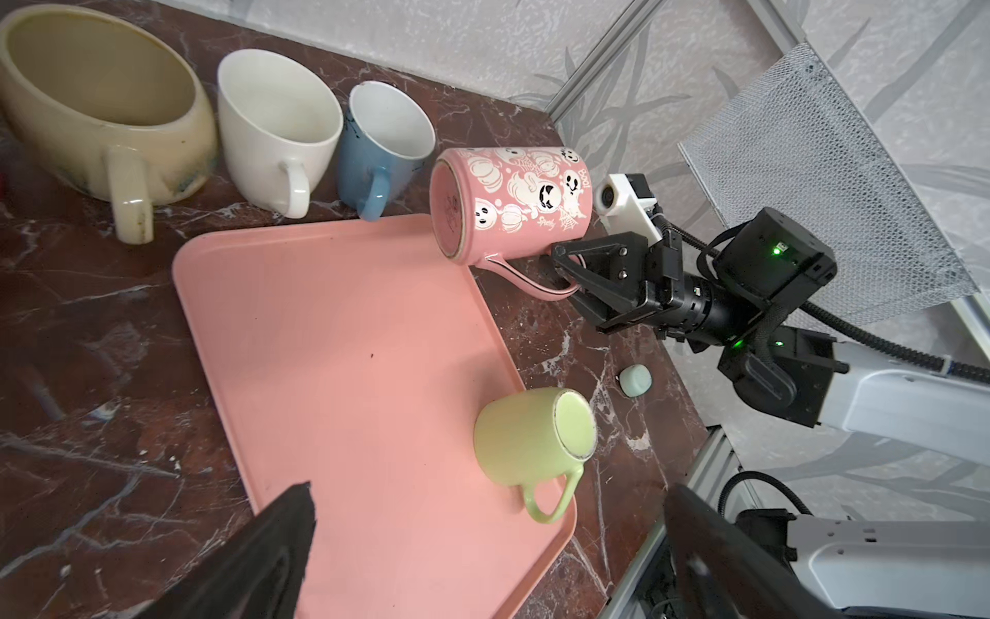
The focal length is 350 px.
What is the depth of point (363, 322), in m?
0.34
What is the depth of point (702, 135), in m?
0.60
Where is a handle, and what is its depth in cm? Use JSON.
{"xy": [125, 162], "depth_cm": 20.7}
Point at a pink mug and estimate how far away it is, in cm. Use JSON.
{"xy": [524, 188], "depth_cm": 26.1}
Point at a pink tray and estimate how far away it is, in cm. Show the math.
Location: (356, 357)
Endpoints: (241, 474), (512, 361)
Size in pixels = √((512 - 241)² + (474 - 361)²) = 294 px
Real size ≈ 27.1 cm
Distance = focal length · real size / size in pixels = 350 · 27.1 / 294 = 32.3 cm
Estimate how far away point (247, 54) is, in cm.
25.4
